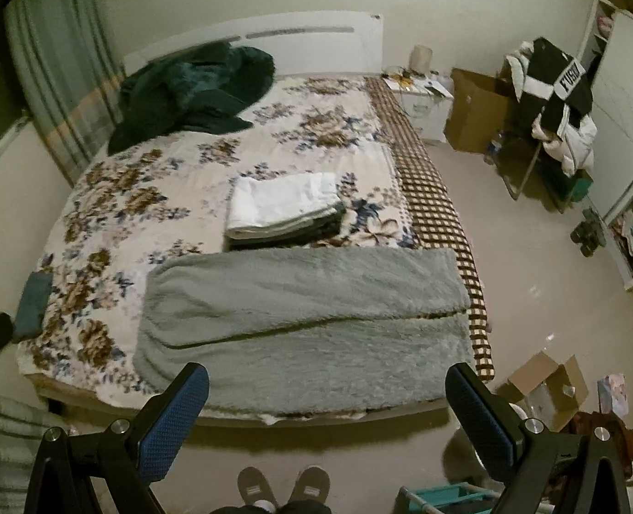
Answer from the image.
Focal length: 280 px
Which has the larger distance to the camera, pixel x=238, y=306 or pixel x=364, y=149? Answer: pixel x=364, y=149
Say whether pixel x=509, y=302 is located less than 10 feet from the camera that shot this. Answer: yes
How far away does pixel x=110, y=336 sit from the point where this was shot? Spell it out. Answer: three feet
